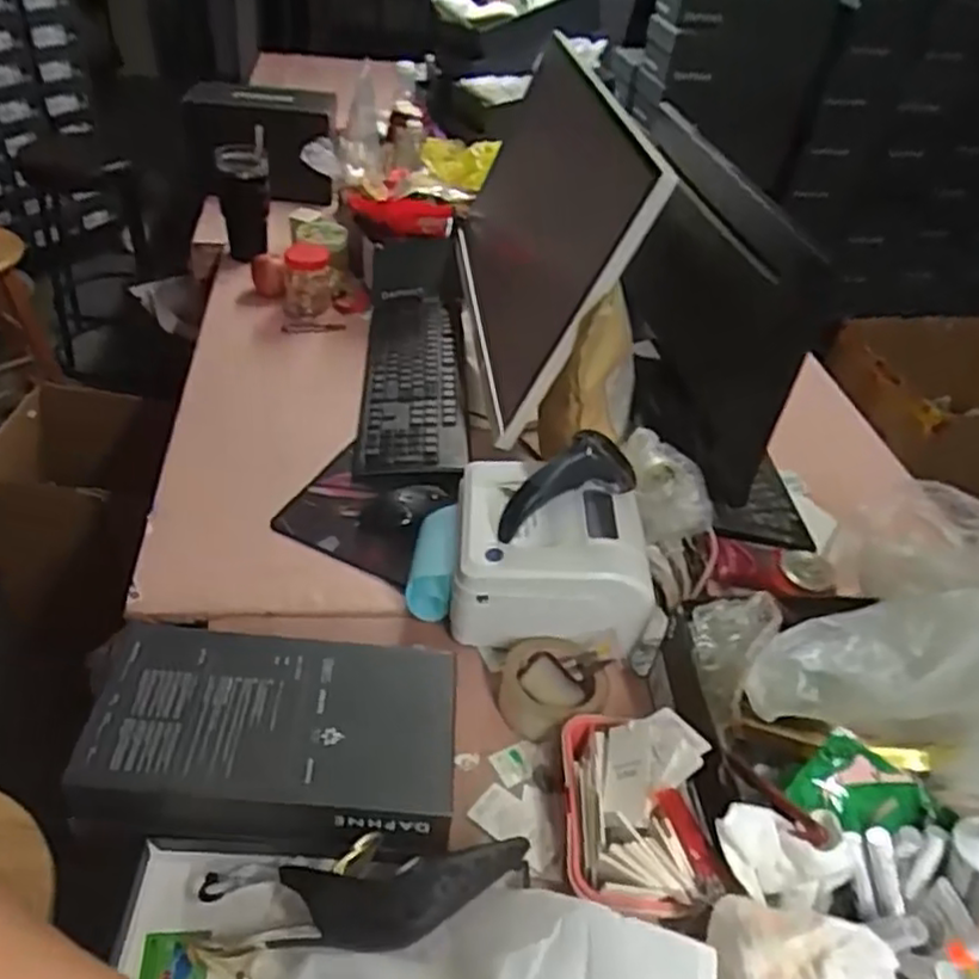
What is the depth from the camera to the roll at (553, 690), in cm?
77.1
